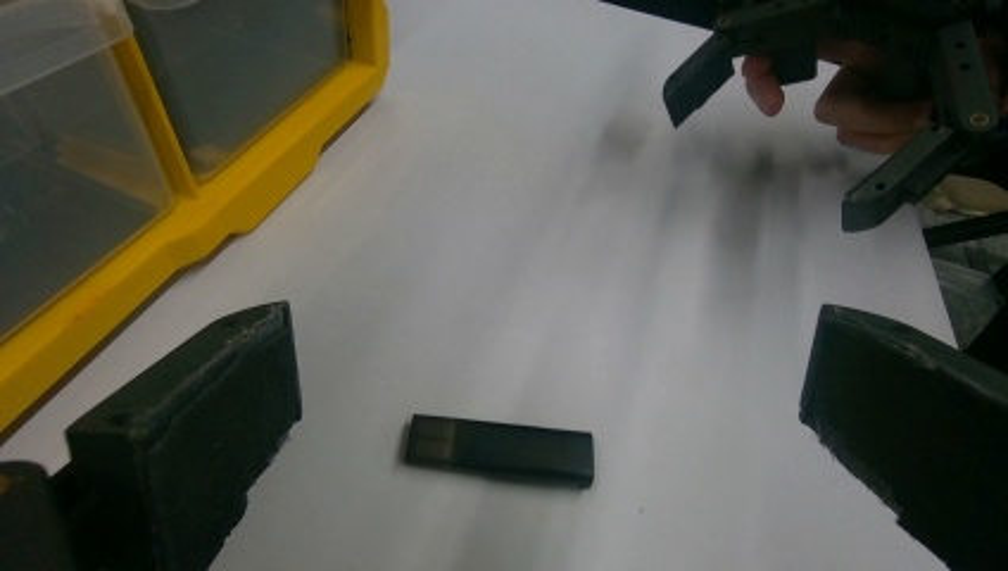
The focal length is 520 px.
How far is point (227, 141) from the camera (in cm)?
20.1
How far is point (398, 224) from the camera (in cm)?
23.6
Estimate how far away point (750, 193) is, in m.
0.29
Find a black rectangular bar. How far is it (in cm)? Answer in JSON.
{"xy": [517, 453], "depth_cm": 16.6}
